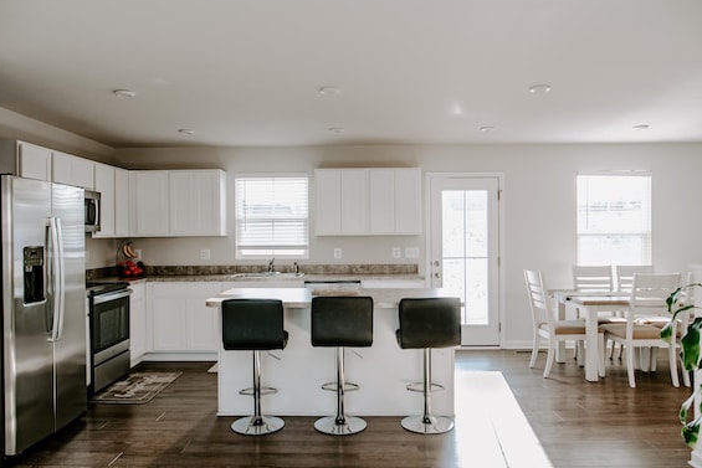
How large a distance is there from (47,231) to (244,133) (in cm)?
247

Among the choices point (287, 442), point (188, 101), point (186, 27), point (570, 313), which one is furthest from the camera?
point (570, 313)

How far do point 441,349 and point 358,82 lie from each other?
2.04m

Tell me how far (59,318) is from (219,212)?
2721 mm

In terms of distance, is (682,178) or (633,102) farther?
(682,178)

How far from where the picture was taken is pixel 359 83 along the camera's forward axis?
363 centimetres

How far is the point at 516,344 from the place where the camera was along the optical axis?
6.05m

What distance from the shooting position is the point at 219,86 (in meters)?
3.67

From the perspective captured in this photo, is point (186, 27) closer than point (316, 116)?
Yes

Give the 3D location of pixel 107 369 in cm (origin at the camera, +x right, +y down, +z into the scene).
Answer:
(-221, 123, 446)

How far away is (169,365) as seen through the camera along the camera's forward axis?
5.35 m

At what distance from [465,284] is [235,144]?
3278 millimetres

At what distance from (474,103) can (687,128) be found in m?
2.68

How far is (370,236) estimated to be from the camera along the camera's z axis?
6.17 m

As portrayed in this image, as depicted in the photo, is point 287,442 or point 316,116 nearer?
point 287,442

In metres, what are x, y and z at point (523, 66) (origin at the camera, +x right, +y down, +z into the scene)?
(1.14, -1.11, 3.29)

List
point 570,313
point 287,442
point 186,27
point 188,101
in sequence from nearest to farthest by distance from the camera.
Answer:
point 186,27, point 287,442, point 188,101, point 570,313

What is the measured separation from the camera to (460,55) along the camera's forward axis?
308 centimetres

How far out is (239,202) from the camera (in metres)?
6.15

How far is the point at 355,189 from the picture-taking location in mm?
5856

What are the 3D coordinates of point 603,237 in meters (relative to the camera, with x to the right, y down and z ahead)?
(3.11, 0.05, 6.16)

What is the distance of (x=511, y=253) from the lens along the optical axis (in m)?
6.10

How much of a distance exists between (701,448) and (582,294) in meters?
2.27
